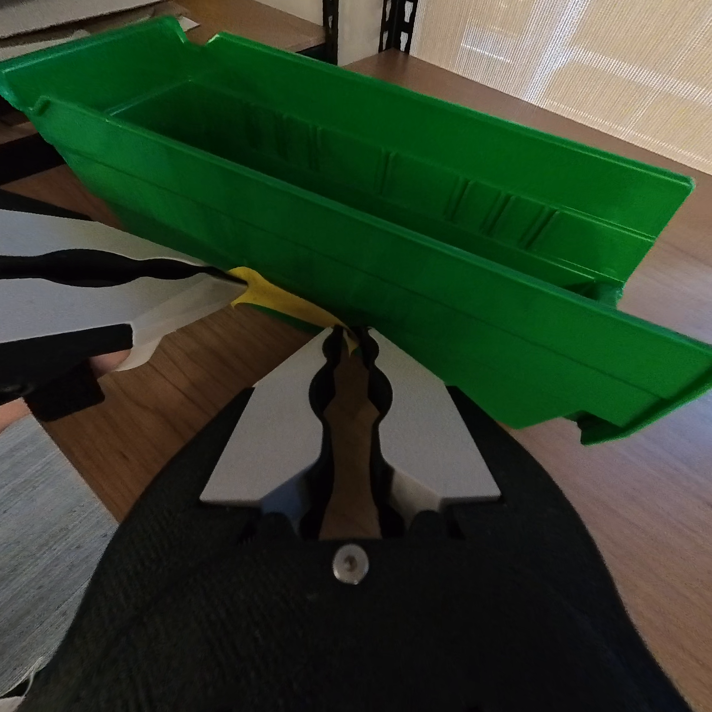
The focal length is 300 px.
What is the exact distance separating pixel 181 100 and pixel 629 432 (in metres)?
0.291

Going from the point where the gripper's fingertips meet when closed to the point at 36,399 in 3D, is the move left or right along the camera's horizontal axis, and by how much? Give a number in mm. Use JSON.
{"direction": "left", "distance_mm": 115}

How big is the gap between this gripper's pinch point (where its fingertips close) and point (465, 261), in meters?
0.071

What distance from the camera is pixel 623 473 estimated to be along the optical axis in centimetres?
16.5

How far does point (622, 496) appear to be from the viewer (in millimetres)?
159

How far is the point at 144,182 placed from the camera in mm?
134

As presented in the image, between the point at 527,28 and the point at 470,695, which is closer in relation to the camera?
the point at 470,695

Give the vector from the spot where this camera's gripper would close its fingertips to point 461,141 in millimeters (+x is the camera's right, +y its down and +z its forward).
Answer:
(56, -98, 1)

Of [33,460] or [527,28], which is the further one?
[33,460]

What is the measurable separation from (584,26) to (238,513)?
0.563 m

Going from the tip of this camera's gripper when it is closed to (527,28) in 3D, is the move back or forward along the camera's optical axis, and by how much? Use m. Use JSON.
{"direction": "forward", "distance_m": 0.211}

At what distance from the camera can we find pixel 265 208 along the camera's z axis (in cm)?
11.6

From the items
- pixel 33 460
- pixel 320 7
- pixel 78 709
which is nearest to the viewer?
pixel 78 709

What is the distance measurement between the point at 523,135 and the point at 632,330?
114 millimetres

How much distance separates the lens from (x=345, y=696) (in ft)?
0.124

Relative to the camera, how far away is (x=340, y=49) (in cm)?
50.8

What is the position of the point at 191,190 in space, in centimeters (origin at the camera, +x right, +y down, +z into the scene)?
(-6.9, -7.0, 12.6)

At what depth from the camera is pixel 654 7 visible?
0.301 metres

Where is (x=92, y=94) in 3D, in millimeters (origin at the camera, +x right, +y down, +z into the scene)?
(-133, -132, 151)

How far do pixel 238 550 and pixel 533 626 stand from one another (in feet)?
0.155

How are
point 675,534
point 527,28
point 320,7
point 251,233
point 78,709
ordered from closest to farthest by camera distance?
point 78,709 → point 251,233 → point 675,534 → point 527,28 → point 320,7

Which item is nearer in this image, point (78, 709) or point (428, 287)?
point (78, 709)

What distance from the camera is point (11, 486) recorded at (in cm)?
113.9

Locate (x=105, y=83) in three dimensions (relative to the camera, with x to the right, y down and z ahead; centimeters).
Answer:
(-12.9, -14.1, 15.4)

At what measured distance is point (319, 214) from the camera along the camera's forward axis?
0.349 feet

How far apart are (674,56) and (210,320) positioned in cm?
52.9

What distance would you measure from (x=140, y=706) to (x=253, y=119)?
24.8 centimetres
